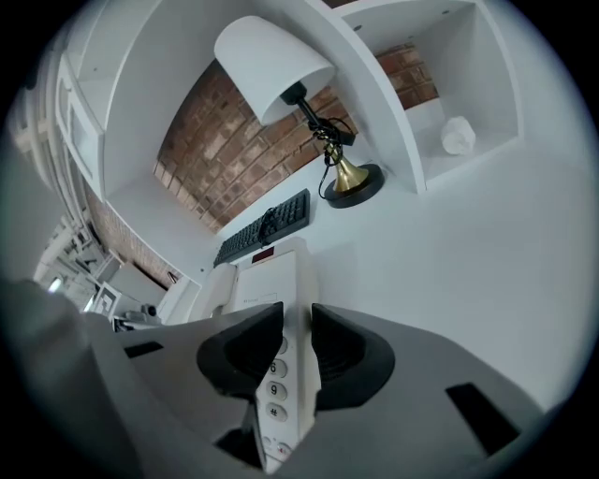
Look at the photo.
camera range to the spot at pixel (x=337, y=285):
17.2 centimetres.
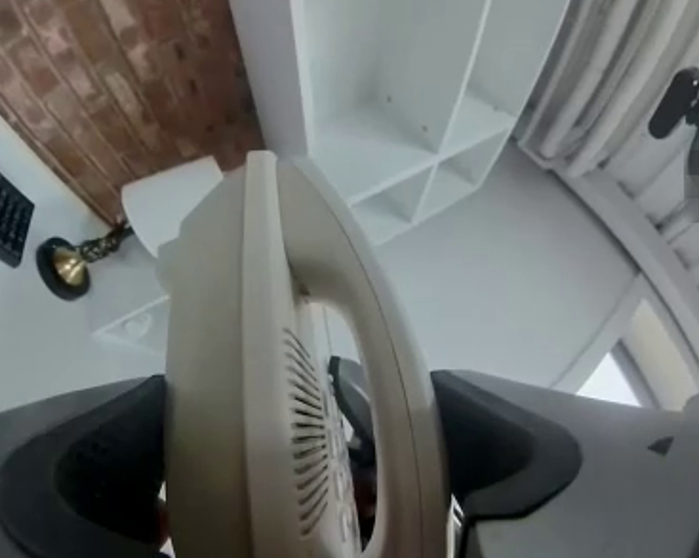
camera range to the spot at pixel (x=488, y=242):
124.5 centimetres.
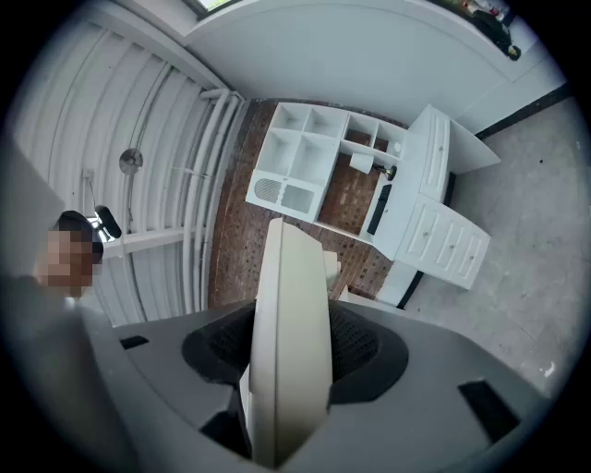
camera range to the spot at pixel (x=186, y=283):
145.3 centimetres.
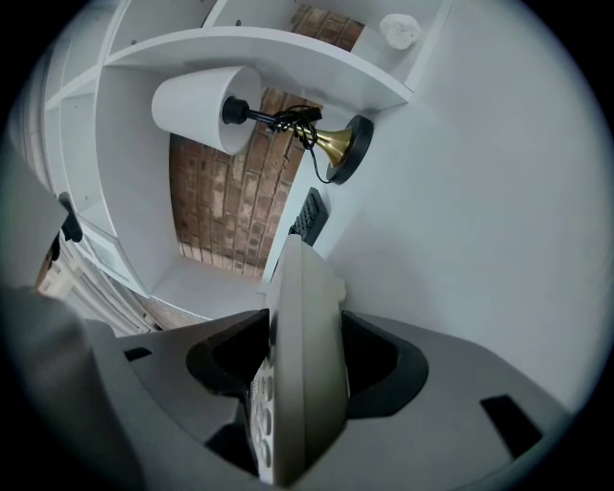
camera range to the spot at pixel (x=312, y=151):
23.4 centimetres.
